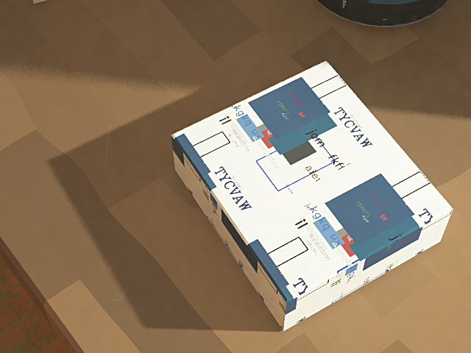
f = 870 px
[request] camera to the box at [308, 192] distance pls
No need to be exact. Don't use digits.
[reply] Three hundred twenty-six millimetres.
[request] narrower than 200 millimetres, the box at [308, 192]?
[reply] Yes.
